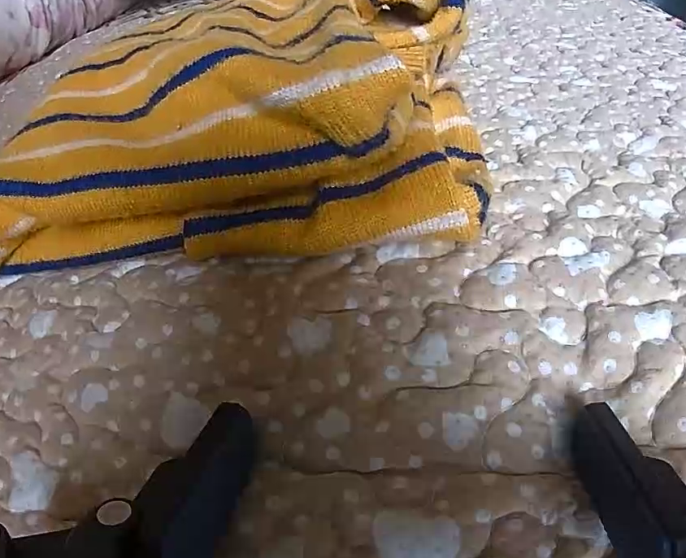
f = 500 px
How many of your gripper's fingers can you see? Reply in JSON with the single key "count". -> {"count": 2}
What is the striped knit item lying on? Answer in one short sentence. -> It is lying on a quilted, spotted bed cover.
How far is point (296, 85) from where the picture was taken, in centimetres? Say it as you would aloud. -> Twelve centimetres
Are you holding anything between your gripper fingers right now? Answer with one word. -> No
